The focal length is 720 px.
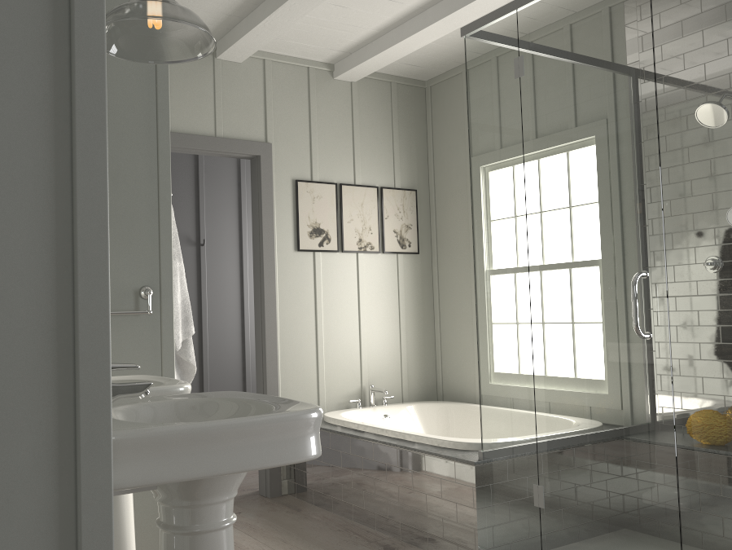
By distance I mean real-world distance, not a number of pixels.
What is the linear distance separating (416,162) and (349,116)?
62cm

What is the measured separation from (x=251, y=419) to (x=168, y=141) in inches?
75.9

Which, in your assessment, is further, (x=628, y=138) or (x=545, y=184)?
(x=545, y=184)

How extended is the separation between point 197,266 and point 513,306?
3230 mm

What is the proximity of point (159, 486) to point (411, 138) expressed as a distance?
398 centimetres

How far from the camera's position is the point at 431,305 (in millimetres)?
5202

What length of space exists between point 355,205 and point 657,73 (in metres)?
2.62

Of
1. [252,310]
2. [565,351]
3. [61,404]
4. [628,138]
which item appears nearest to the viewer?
[61,404]

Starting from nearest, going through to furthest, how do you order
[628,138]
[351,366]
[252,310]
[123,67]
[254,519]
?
[628,138]
[123,67]
[254,519]
[351,366]
[252,310]

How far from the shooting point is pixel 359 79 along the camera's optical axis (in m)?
4.88

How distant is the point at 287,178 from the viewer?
459 cm

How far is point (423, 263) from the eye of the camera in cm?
519

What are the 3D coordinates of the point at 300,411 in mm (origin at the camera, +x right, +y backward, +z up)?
(-143, -1550, -296)

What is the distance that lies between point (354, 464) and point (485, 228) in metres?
1.52

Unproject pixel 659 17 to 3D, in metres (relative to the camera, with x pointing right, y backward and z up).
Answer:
(0.97, -2.46, 0.85)

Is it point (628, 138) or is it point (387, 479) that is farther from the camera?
point (387, 479)

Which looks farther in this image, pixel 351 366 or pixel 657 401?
pixel 351 366

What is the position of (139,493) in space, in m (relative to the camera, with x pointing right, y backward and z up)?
(-0.93, -2.91, -0.90)

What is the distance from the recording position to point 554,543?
2805 mm

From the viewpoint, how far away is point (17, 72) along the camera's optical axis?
3.65 ft

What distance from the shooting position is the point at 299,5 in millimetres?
3665

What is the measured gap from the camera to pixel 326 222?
4.72 metres

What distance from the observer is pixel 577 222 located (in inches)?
107
